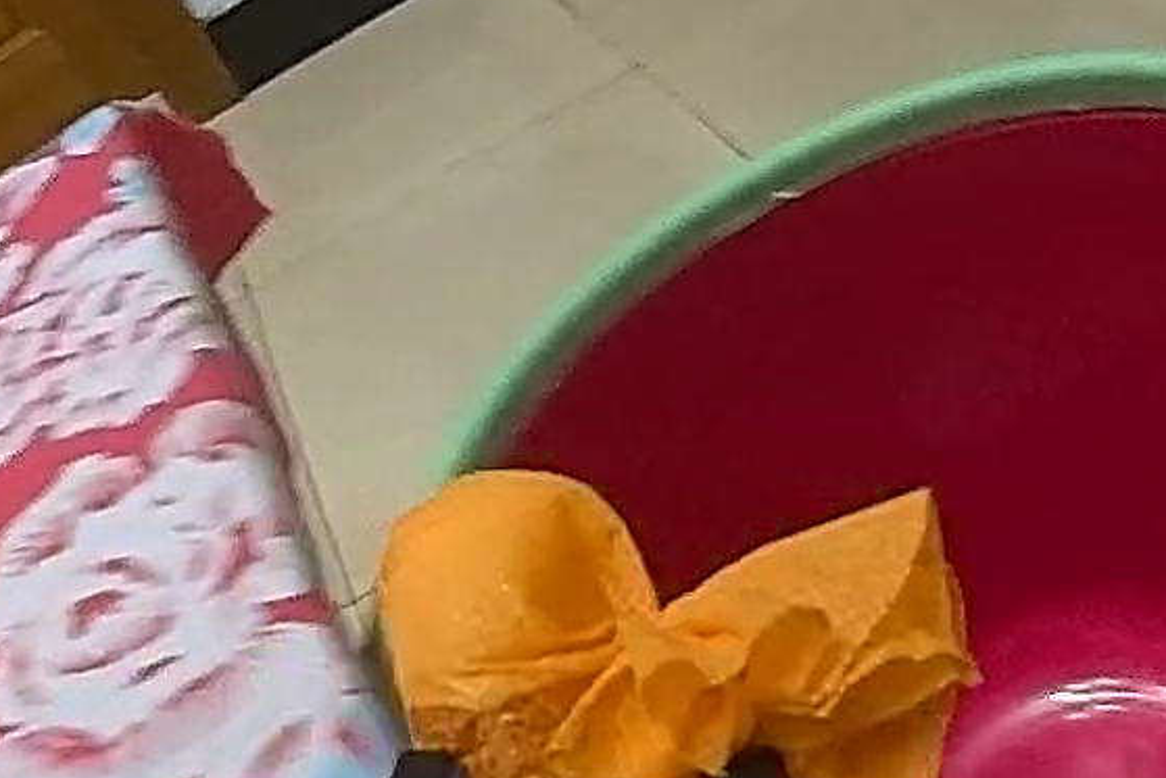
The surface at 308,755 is 0.0 centimetres above the work surface.
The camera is 15.8 centimetres above the work surface.
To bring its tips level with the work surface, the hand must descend 4.5 centimetres.
